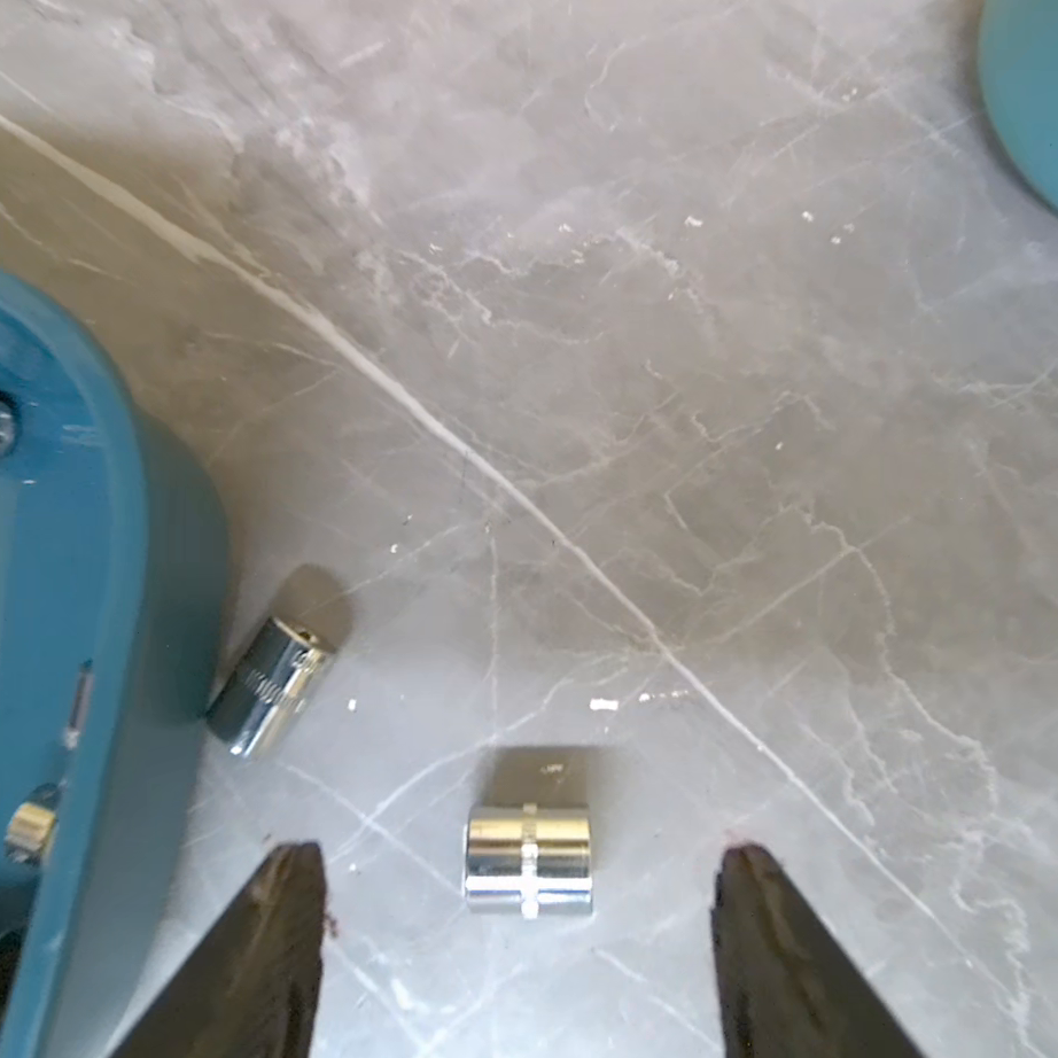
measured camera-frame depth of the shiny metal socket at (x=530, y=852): 16 centimeters
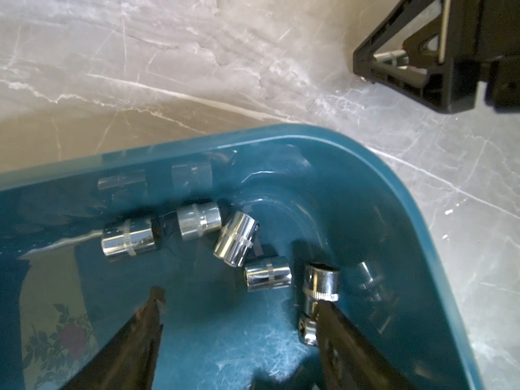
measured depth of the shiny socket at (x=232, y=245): 12 centimeters
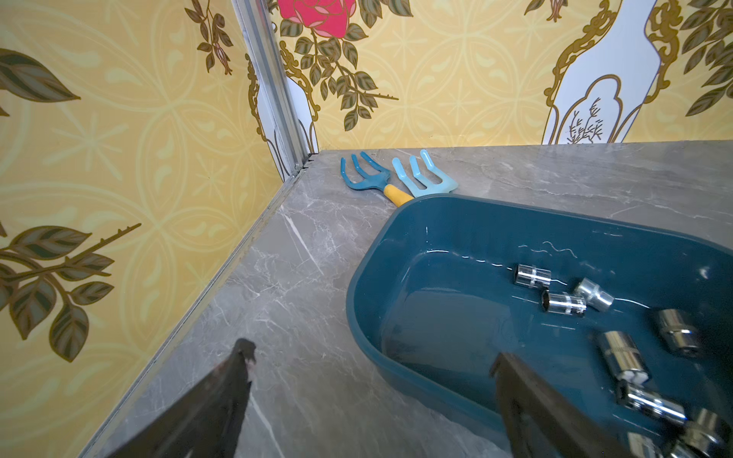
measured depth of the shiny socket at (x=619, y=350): 18 centimeters
